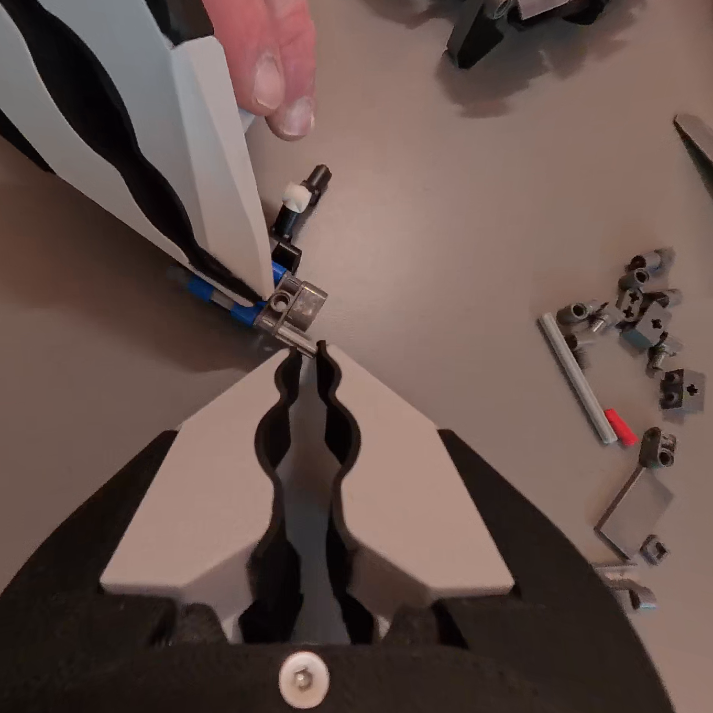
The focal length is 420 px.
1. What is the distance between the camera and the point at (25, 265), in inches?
5.6
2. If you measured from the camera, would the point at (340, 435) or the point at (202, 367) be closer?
point at (340, 435)
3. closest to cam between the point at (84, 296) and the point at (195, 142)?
point at (195, 142)
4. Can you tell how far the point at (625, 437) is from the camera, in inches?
6.9
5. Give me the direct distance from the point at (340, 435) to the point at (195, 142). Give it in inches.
3.0
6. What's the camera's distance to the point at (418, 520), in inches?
2.9
